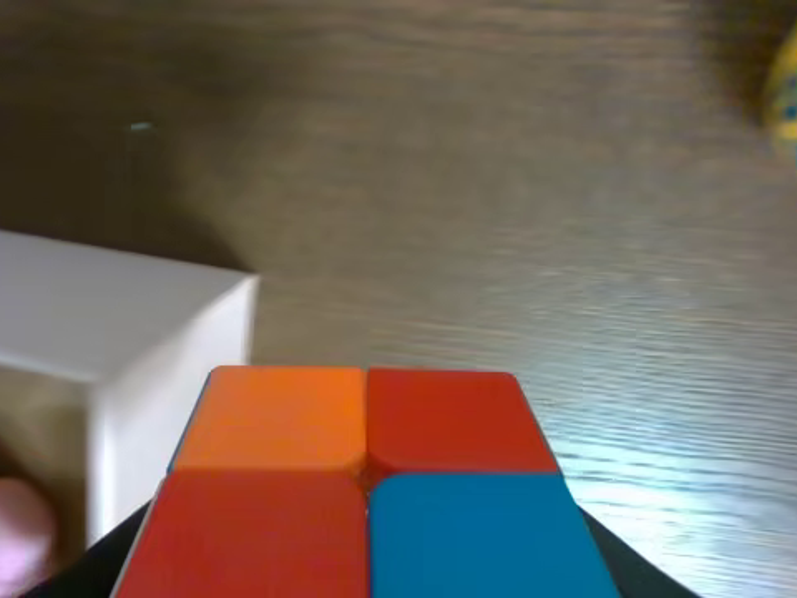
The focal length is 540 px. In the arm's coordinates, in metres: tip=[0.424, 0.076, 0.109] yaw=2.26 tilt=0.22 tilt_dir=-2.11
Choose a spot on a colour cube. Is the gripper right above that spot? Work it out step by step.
Colour cube: at (364, 484)
Going straight down, the gripper lands at: (390, 320)
Error right in the picture ≈ 0.003 m
Error up in the picture ≈ 0.017 m, ignoring height (the point only appears below the landing spot because of the viewpoint)
Picture right, in the arm's axes = (cos(yaw), sin(yaw)) = (cos(2.26), sin(2.26)) = (-0.636, 0.772)
Picture up, in the arm's axes = (-sin(yaw), cos(yaw)) = (-0.772, -0.636)
Move = error right × picture right + error up × picture up = 0.003 × (-0.636, 0.772) + 0.017 × (-0.772, -0.636) = (-0.015, -0.008) m
New position = tip + move = (0.424, 0.076) + (-0.015, -0.008) = (0.409, 0.068) m
Distance to move = √((-0.015)² + (-0.008)²) = 0.017 m
Lined up (within 0.02 m)? 0.017 < 0.02, so yes
